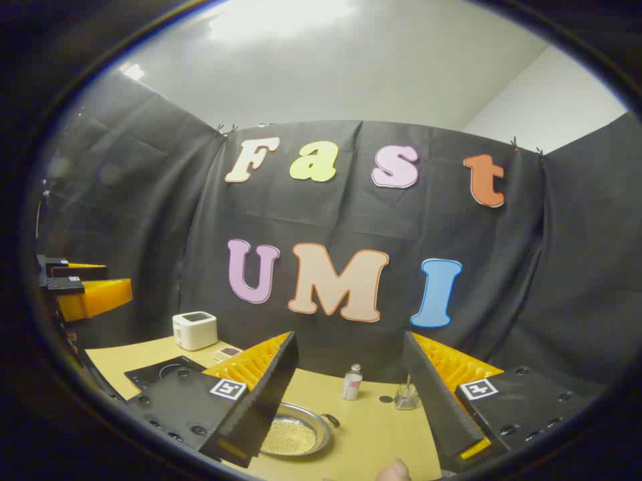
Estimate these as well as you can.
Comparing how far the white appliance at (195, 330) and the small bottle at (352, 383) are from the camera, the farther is the white appliance.
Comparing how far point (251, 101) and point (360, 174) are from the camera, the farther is point (251, 101).
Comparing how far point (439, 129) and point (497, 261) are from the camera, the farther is point (439, 129).
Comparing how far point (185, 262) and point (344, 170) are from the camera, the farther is point (185, 262).
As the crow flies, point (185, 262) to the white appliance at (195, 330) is forty-two centimetres.
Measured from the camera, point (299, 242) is eighty-three centimetres away.
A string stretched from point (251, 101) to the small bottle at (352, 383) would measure two hundred thirty-seven centimetres.
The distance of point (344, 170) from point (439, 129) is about fifty centimetres.
